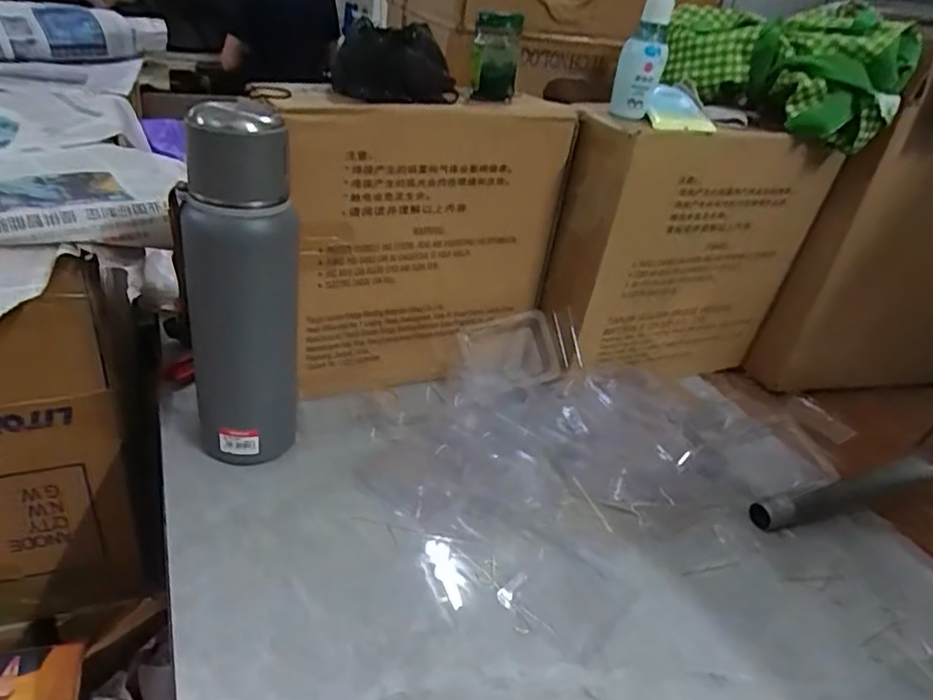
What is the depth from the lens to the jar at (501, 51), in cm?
55.4
